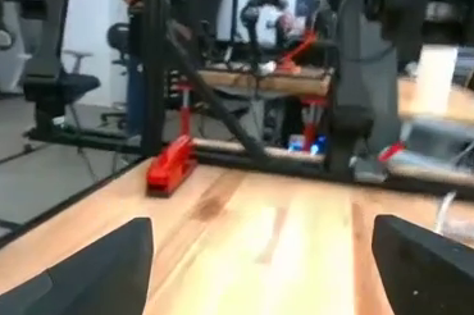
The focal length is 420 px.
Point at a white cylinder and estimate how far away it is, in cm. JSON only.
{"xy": [438, 88], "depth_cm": 209.0}
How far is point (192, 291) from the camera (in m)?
0.412
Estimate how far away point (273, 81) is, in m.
2.290
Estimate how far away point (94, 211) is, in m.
0.562
